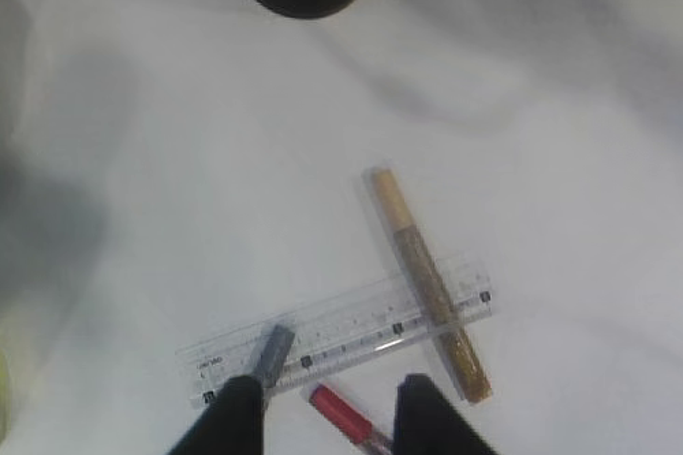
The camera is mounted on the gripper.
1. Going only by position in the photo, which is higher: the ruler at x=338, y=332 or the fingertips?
The ruler at x=338, y=332.
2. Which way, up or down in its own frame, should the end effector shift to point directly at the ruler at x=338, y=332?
Down.
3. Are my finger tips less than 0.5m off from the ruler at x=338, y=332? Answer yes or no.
Yes.
